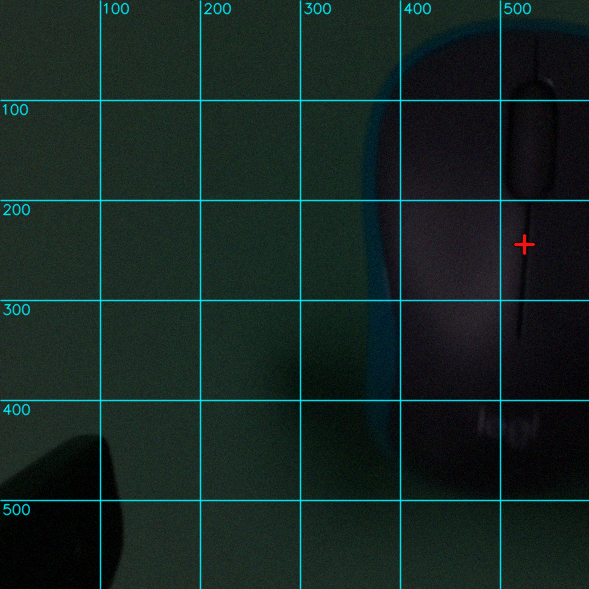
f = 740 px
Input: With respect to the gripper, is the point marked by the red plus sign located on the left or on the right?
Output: Right
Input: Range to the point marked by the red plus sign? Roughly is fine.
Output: 125 mm
